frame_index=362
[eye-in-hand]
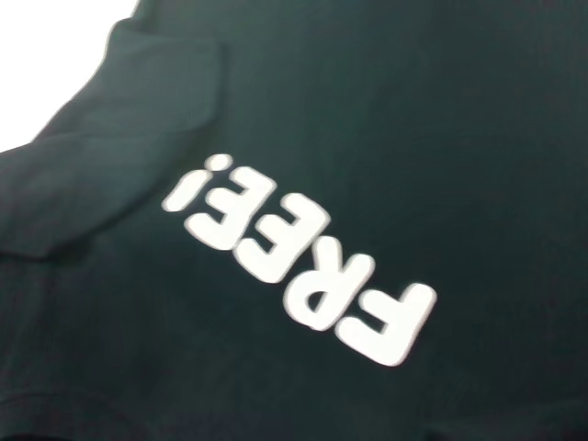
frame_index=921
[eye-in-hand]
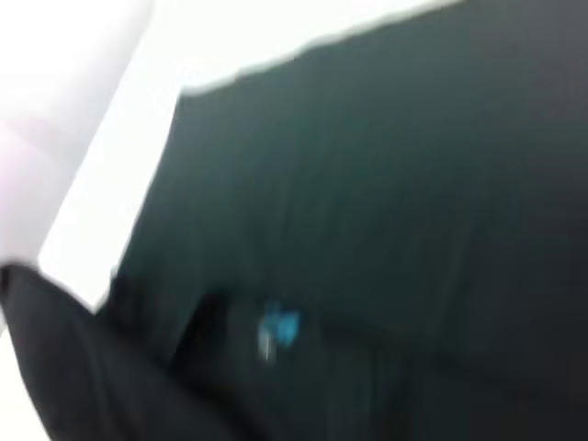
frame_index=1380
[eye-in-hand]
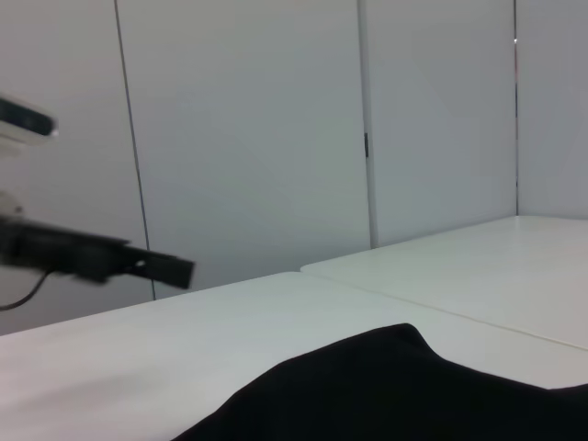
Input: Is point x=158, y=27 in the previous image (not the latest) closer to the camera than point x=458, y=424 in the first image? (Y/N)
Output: N
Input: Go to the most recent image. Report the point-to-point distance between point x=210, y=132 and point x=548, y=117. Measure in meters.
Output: roughly 0.697 metres
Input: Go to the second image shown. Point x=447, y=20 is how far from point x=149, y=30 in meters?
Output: roughly 0.537 metres
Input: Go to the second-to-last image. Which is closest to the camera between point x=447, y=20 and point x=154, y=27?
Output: point x=447, y=20
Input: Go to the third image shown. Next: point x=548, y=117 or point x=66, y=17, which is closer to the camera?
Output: point x=66, y=17
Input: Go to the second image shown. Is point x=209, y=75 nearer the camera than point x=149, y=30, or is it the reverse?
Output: point x=209, y=75
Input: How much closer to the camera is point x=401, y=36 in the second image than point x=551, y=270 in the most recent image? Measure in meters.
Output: 0.375 metres
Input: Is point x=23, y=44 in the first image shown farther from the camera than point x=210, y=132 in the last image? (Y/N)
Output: N
